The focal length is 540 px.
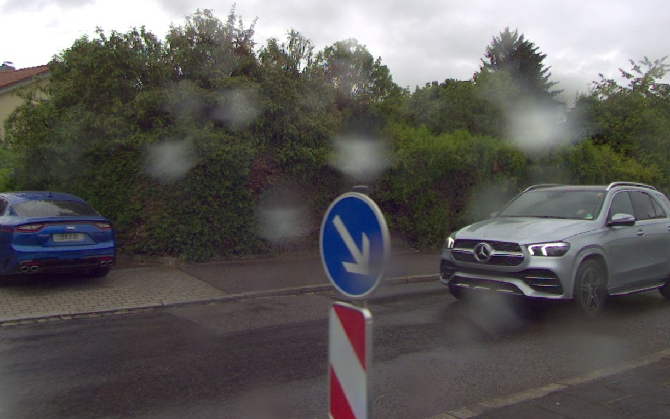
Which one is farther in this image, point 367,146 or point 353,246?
point 367,146

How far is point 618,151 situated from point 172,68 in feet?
58.0

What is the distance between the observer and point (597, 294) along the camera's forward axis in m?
7.44

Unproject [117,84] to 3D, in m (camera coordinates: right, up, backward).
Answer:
(-4.61, 2.56, -10.92)

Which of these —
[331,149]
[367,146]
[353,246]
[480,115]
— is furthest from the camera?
[480,115]

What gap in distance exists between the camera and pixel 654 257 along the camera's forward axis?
28.5 ft

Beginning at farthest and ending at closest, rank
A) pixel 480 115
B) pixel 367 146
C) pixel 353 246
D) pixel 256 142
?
pixel 480 115 > pixel 367 146 > pixel 256 142 > pixel 353 246

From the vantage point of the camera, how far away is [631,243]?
8211 mm

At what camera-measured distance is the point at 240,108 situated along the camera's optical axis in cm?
1094

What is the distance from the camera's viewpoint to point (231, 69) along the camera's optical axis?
39.3ft

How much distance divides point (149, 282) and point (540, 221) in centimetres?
576

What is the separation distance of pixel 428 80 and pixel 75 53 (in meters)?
34.5

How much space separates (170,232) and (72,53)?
397cm

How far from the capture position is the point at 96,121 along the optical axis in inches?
405

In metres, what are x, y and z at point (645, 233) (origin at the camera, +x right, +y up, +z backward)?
(4.55, -0.32, -8.61)

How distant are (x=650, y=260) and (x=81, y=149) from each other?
33.5ft

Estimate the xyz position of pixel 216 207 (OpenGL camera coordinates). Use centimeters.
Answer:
(-242, 4, -1073)

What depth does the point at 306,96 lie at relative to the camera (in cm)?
1250

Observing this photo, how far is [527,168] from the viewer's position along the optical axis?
56.5ft

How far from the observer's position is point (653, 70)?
4077cm

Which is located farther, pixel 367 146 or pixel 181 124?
pixel 367 146

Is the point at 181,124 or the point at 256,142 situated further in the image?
the point at 256,142

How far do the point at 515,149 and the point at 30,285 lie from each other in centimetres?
1398
